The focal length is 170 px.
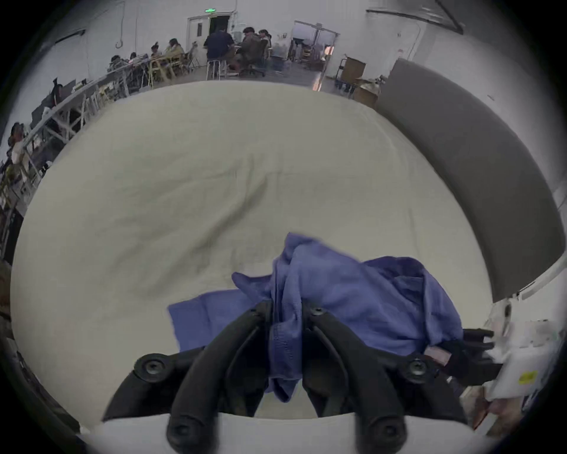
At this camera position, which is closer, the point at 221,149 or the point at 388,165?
the point at 221,149

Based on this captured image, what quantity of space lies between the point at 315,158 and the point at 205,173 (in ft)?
0.809

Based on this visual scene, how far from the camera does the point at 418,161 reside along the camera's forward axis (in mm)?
586

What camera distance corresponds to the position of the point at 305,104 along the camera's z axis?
59.3 cm

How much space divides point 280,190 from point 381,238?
0.702 feet

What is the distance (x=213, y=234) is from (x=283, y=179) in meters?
0.165

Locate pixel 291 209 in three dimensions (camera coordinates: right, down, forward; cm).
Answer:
(1.4, -3.0, 27.9)

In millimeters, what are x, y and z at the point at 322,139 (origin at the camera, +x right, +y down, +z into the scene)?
(111, -250, 431)

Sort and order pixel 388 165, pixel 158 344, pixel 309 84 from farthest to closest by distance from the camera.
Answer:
1. pixel 309 84
2. pixel 388 165
3. pixel 158 344

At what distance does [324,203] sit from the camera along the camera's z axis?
0.990 ft

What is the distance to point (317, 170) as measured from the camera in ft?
1.140

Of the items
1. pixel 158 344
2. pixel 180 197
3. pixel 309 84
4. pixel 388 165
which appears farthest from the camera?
pixel 309 84

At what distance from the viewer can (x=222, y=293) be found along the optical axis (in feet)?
0.635

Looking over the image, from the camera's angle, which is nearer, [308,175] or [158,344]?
[158,344]

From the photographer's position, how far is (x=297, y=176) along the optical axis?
12.74 inches

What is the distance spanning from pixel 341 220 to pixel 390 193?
0.205m

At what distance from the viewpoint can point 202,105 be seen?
1.480 ft

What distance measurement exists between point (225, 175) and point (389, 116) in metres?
1.219

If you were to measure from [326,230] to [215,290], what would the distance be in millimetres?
193

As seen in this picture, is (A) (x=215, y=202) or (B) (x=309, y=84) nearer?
(A) (x=215, y=202)

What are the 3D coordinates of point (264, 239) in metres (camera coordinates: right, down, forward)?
(-0.028, 0.017, 0.242)

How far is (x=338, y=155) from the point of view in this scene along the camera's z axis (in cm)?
40.5

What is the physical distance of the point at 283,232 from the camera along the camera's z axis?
25.4 cm
